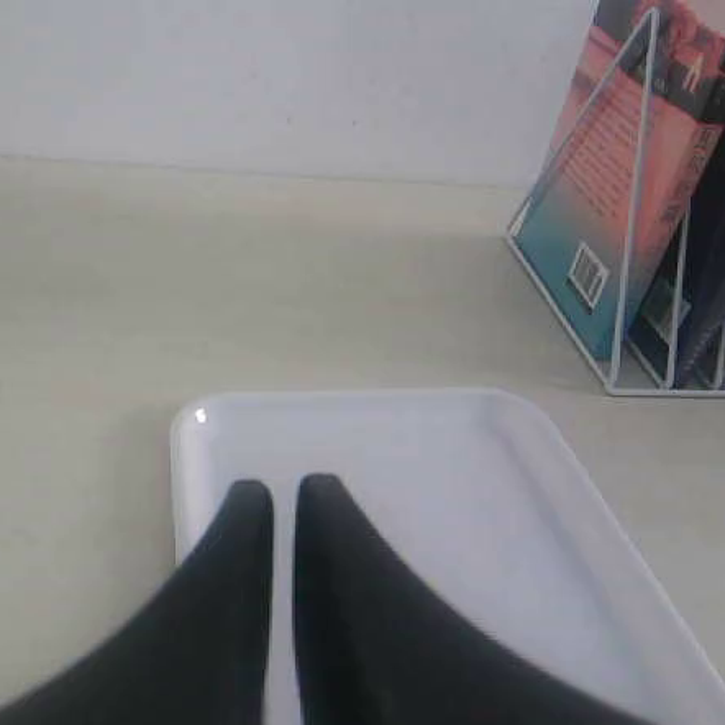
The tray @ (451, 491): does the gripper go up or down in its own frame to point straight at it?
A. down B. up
A
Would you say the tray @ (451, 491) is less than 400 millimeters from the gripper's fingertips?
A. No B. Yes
B
